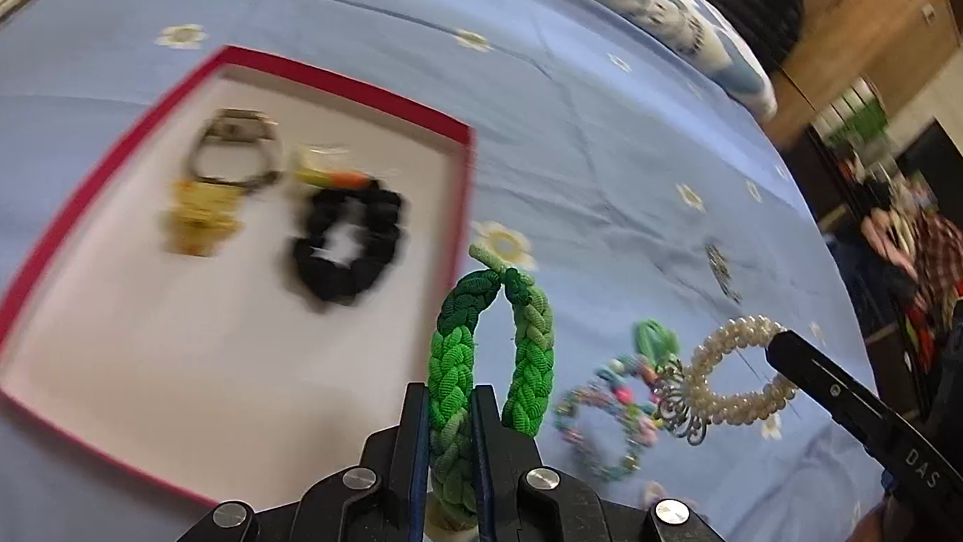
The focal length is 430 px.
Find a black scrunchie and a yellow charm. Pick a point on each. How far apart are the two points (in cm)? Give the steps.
Black scrunchie: pixel (331, 282), depth ≈ 20.7 cm
Yellow charm: pixel (201, 220), depth ≈ 19.0 cm
Difference across the image ≈ 7.6 cm
Depth difference = 20.7 - 19.0 = 1.7 cm
Distance = √(difference across the image² + depth difference²) = √(7.6² + 1.7²) = 7.8 cm
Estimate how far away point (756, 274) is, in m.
0.47
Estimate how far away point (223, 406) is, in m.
0.17
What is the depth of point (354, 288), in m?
0.21
